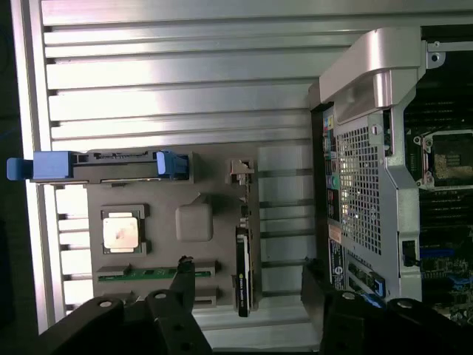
| the square silver processor chip at x=120, y=231 est. width (millimetres) | 42 |
